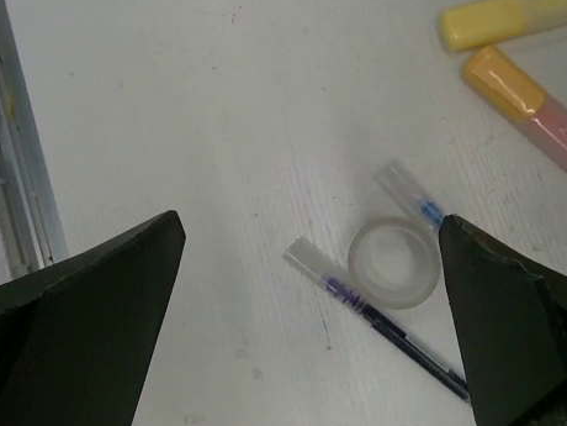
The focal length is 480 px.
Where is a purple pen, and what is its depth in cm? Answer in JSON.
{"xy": [380, 319], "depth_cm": 27.6}
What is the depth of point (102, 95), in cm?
31.7
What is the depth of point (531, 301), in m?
0.09
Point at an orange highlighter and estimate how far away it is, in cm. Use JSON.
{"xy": [558, 127], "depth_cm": 25.2}
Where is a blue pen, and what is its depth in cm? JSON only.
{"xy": [411, 192], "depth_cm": 27.9}
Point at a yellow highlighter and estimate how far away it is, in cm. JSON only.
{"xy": [552, 1], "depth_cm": 25.3}
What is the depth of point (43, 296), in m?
0.08
